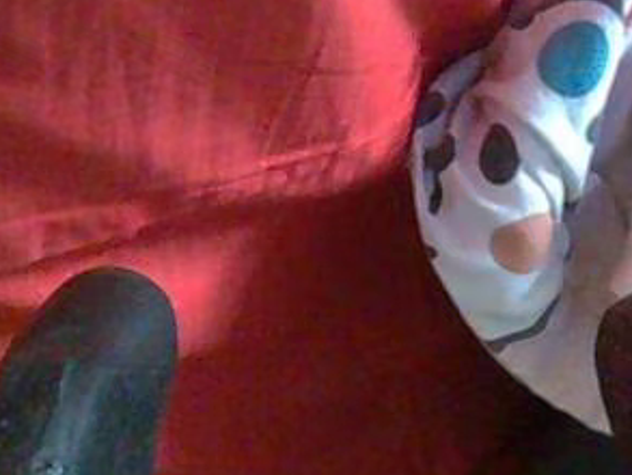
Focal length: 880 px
Q1. Quick sanity check: the surface at <111, 169> more than 5 inches out from the camera? Write 1 for yes and 0 for no.
A1. 1

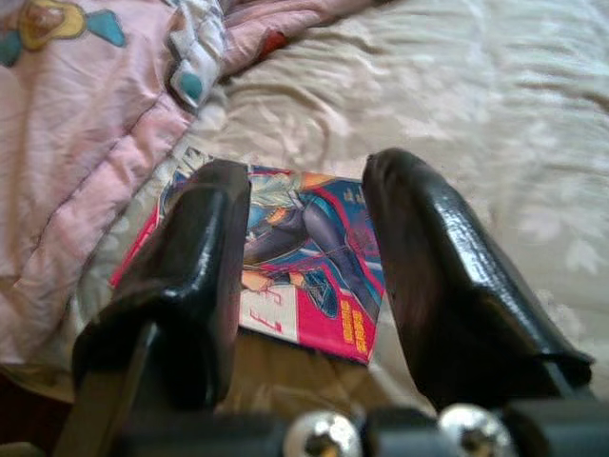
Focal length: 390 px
Q2. Quick sanity check: the surface at <475, 127> more than 8 inches out from the camera? Write 1 for yes and 0 for no.
A2. 1

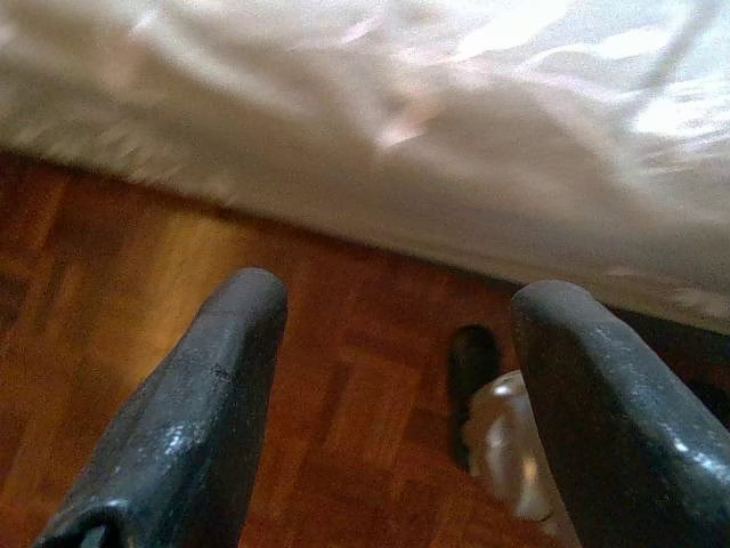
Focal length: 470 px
Q3. Quick sanity check: the surface at <152, 83> more than 8 inches out from the camera? Write 1 for yes and 0 for no.
A3. 1

